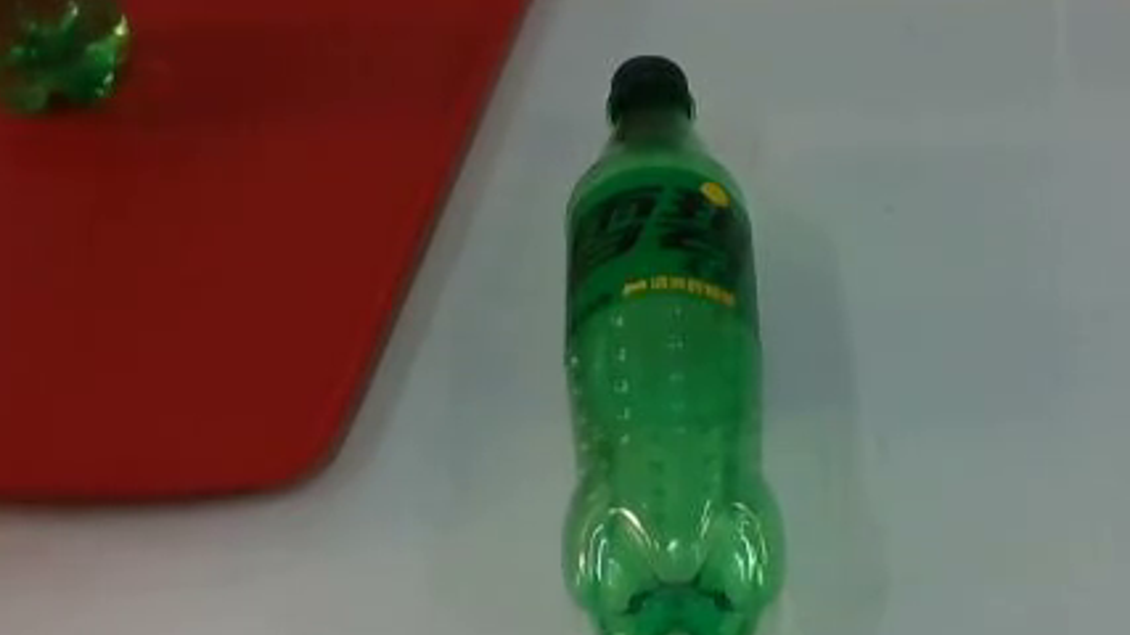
[request] From this view, does the bottle @ (673, 535) appear narrower than 3.5 centimetres?
[reply] nope
[request] which direction does the tray @ (144, 289) have to move sideways to be centered in the pic?
[reply] right
[request] right or left: where does the bottle @ (673, 535) have to go to get to the tray @ (144, 289)?
[reply] left
